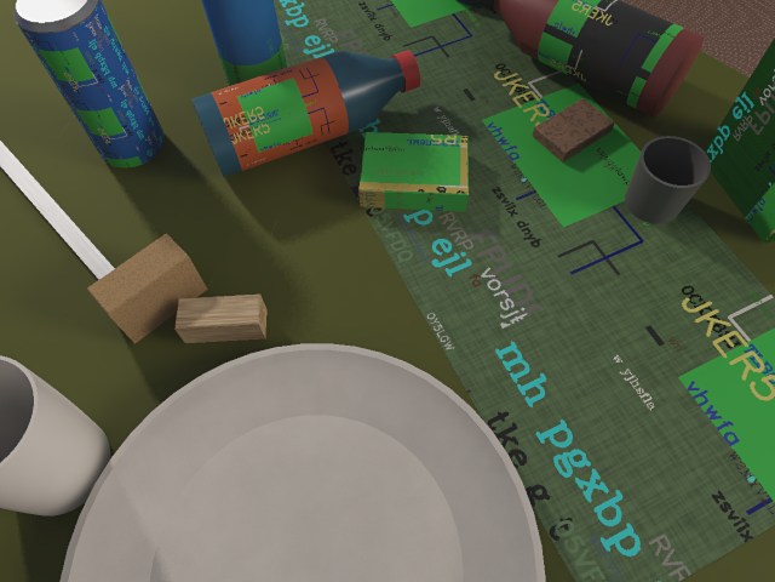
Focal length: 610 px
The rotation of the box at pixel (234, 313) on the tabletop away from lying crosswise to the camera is 3 deg.
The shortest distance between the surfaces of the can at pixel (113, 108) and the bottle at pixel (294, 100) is 3.4 cm.
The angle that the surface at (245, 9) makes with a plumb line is 0 deg.
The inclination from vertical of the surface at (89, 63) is 0 deg.
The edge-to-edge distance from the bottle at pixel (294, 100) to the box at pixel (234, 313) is 10.6 cm.
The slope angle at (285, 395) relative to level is 23 deg.
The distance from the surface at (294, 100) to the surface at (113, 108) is 12.9 cm.
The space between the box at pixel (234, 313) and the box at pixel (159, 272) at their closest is 0.7 cm.
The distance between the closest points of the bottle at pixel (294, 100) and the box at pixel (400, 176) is 0.8 cm.
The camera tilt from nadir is 29 deg.
